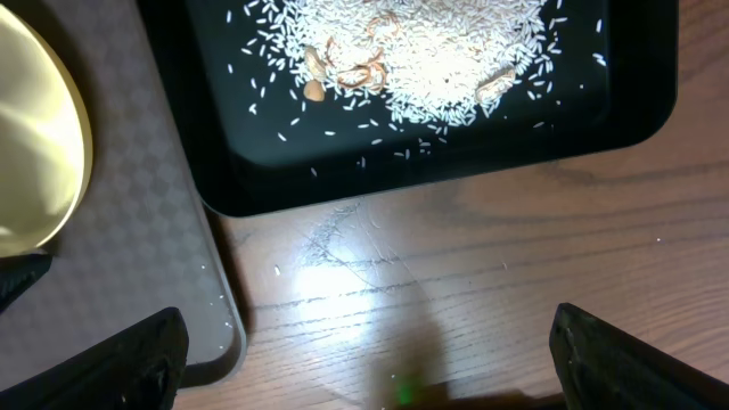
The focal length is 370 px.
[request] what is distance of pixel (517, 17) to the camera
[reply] around 0.22 m
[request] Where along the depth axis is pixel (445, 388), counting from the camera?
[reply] around 0.30 m
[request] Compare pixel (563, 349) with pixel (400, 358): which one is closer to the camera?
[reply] pixel (563, 349)
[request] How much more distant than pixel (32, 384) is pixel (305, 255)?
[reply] around 0.21 m
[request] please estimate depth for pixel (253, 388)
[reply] around 0.31 m
